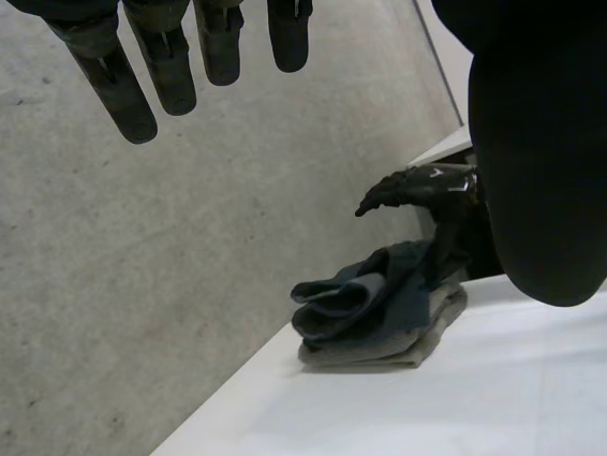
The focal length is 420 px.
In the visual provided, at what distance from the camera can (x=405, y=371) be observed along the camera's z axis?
53.8 centimetres

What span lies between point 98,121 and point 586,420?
2.573 feet

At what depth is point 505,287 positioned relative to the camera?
644 mm

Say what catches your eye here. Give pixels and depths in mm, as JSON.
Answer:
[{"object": "dark garment", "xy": [368, 296], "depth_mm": 530}, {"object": "grey cloth", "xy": [388, 348], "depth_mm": 538}]

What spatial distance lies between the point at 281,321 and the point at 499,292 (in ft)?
1.558

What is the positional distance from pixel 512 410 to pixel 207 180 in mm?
687

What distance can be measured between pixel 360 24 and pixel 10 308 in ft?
5.463

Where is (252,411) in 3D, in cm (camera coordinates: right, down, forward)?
(-7.6, 27.5, 62.2)

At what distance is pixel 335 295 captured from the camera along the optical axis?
1.867 feet

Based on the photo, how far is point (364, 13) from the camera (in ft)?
5.997

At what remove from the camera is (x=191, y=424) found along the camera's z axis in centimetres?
67.3

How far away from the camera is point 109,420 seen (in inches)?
23.94

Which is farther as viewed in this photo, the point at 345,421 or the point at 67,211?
the point at 67,211

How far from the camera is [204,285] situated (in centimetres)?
80.6

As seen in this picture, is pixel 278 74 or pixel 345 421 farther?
pixel 278 74

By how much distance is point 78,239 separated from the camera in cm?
64.6

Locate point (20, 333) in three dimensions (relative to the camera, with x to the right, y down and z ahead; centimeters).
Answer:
(-37.6, 14.0, 55.3)

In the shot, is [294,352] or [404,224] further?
[404,224]
